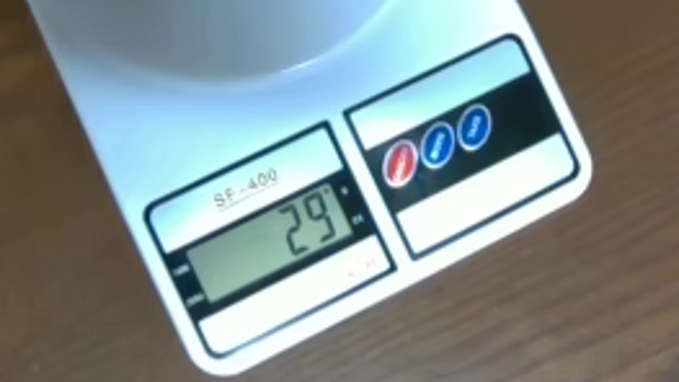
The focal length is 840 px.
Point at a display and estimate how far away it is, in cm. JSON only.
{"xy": [295, 228], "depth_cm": 27.9}
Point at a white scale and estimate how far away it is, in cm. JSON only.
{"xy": [318, 176], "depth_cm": 28.1}
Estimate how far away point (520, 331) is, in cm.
29.6
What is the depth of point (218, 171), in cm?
27.7
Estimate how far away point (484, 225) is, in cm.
28.8
